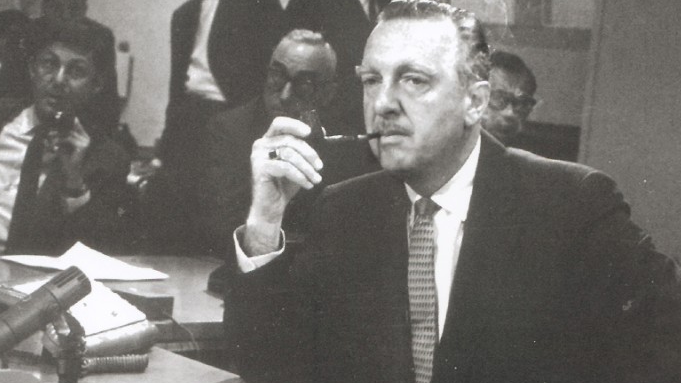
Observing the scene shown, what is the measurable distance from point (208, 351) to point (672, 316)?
99 cm

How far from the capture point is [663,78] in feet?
9.37

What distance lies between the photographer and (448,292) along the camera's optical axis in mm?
2050

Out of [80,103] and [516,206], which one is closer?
[516,206]

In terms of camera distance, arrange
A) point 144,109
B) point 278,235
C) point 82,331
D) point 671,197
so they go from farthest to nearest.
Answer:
1. point 144,109
2. point 671,197
3. point 278,235
4. point 82,331

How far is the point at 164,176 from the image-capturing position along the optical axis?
135 inches

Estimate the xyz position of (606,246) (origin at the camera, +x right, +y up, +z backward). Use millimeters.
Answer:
(488, -101, -2006)

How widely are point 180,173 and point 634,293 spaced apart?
181cm

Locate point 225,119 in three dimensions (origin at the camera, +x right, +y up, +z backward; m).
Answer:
(-0.36, 0.23, -3.37)

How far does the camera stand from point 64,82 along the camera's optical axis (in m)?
3.28

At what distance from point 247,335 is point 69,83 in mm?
1700

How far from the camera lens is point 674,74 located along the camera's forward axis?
2.84 meters

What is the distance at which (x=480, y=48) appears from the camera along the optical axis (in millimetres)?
2162

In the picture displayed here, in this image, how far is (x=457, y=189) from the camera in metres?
2.09

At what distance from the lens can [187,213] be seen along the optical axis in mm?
3414

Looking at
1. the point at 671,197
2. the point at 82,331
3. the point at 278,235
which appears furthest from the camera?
the point at 671,197

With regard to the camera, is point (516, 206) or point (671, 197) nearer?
point (516, 206)

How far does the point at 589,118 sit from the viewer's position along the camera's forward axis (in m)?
2.98

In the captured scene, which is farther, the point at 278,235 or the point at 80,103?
the point at 80,103

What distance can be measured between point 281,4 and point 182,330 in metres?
1.37

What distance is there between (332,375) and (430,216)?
0.36m

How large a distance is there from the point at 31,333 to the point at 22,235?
73.8 inches

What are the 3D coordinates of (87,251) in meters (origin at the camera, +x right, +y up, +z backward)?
(-0.66, -0.16, -2.79)
